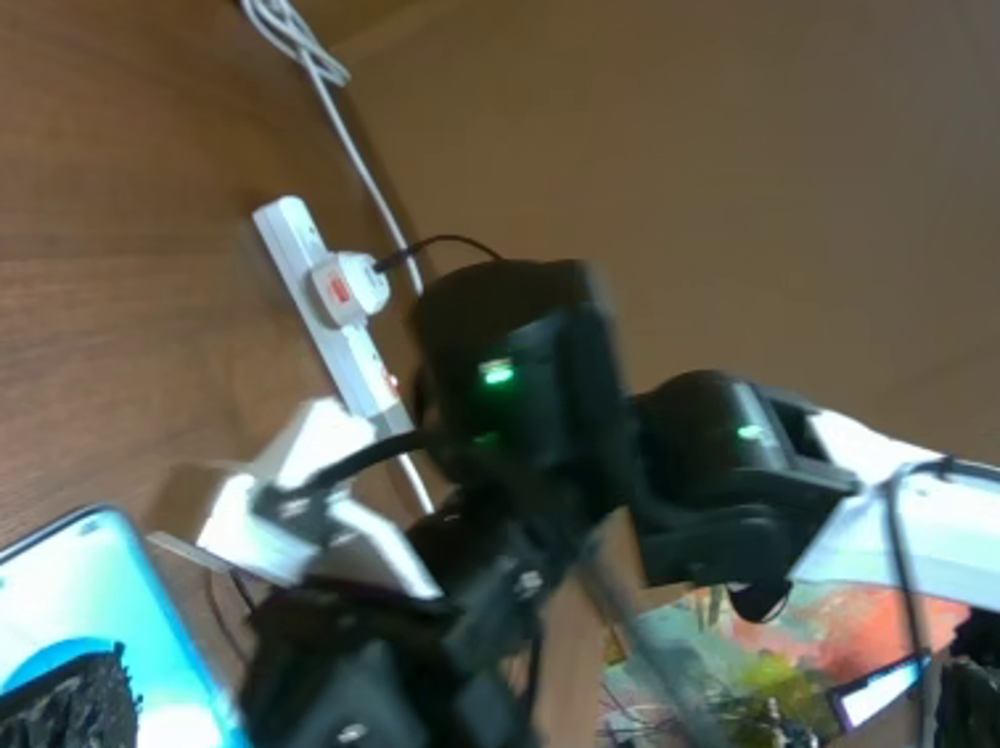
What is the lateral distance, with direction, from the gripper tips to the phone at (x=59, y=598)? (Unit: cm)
Left 9.3 centimeters

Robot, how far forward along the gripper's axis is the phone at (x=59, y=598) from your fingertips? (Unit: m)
0.058 meters

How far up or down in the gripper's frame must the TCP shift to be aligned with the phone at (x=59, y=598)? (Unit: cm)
Down 3.4 centimeters

